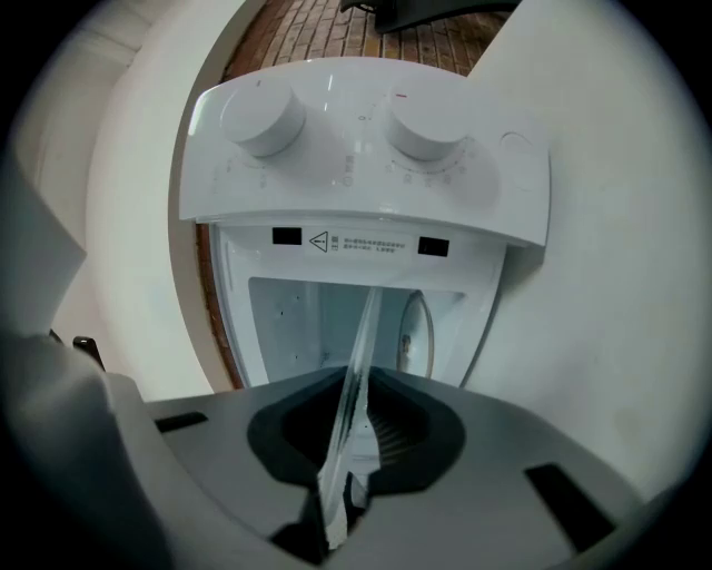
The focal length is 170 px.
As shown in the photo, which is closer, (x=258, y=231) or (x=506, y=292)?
(x=258, y=231)

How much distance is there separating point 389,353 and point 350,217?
36.9 cm

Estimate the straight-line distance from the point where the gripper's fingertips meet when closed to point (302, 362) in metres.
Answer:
0.256

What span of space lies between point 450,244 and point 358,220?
66mm

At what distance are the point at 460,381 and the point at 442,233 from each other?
0.530ft

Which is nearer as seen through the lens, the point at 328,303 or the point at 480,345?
the point at 480,345

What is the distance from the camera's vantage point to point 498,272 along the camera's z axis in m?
0.116

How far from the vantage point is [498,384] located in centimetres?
12.0

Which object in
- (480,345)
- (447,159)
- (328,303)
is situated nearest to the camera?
(447,159)

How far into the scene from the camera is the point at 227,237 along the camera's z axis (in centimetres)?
10.9

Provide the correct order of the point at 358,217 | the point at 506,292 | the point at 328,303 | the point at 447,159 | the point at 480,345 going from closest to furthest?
the point at 447,159, the point at 358,217, the point at 506,292, the point at 480,345, the point at 328,303

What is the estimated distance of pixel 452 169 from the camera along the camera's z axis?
0.239 feet

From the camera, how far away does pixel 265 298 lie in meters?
0.146

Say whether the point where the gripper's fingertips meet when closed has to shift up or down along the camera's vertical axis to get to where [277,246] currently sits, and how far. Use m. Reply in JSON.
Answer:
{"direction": "up", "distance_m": 0.079}

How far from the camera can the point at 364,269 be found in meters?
0.117

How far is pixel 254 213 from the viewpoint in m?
0.091

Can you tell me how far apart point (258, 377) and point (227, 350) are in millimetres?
625

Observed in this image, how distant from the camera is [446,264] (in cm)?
11.4

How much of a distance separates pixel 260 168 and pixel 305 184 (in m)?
0.030

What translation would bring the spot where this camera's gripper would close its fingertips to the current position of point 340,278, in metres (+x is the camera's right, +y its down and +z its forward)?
(-0.005, -0.056, 0.012)

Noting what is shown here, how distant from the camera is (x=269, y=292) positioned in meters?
0.155

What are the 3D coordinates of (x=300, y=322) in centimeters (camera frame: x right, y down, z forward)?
(-11.0, 7.5, 31.2)

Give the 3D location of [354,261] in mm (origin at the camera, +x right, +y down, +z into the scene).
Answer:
(-2, -15, 115)

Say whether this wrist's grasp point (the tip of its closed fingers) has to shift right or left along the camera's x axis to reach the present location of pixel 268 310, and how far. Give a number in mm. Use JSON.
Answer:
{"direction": "left", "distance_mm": 81}

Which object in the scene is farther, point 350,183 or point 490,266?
point 490,266

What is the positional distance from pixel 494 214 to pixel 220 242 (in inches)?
7.51

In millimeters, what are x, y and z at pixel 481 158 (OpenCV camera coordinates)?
(67, -68, 67)
